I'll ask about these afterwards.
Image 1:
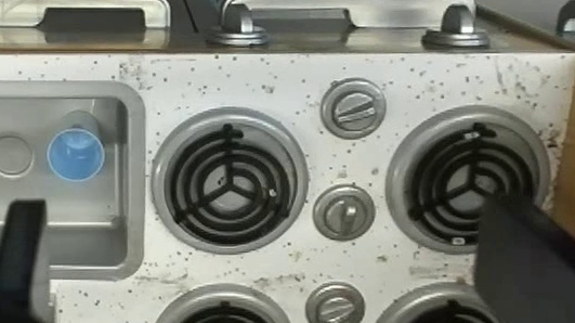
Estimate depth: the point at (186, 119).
26 inches.
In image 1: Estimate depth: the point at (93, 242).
28 inches.
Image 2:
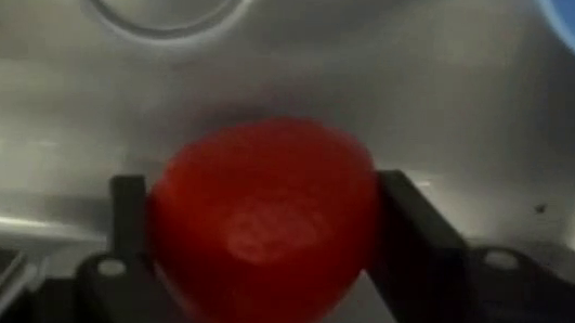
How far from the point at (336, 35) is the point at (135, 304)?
4 inches.
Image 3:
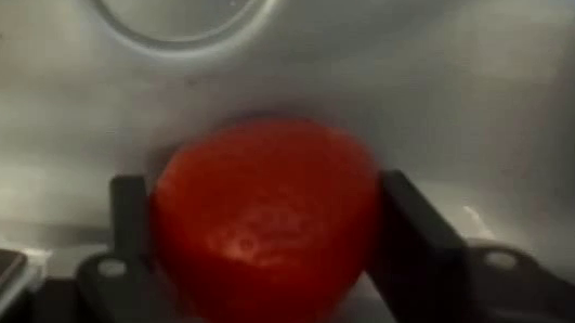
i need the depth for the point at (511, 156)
7 inches.
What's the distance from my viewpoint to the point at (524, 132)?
7 inches.
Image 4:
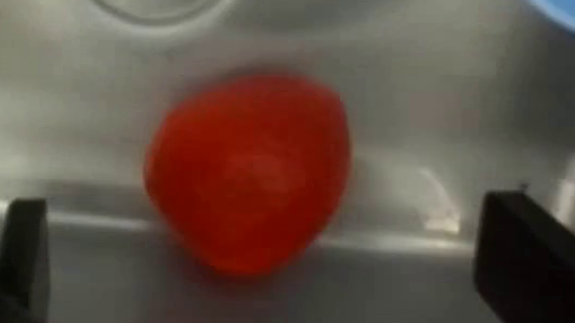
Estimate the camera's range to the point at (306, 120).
7 inches.
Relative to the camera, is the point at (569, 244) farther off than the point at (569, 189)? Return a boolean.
False
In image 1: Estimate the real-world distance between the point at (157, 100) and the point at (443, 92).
9 inches.
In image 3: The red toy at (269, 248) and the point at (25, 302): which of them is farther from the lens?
The red toy at (269, 248).
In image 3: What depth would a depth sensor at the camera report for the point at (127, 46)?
6 inches.
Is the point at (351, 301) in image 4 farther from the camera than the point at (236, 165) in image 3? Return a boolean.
True
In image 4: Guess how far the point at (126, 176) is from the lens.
8 inches.
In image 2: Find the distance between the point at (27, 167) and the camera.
7 inches.
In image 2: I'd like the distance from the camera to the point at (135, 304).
4 inches.
